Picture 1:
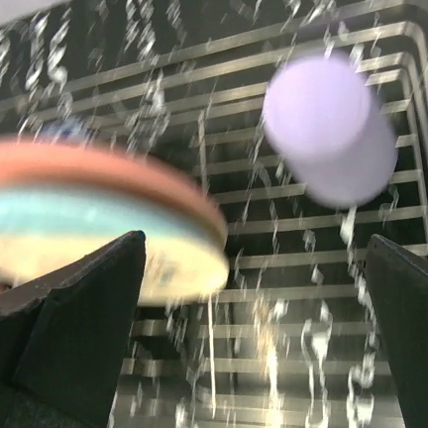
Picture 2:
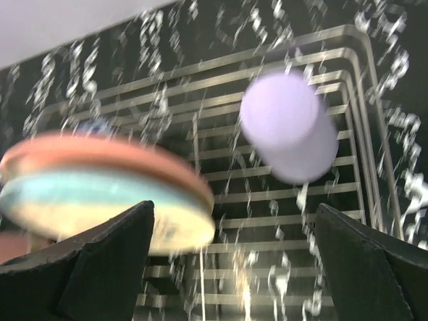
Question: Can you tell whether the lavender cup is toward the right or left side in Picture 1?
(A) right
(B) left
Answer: (A)

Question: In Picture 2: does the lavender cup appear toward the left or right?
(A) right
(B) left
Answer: (A)

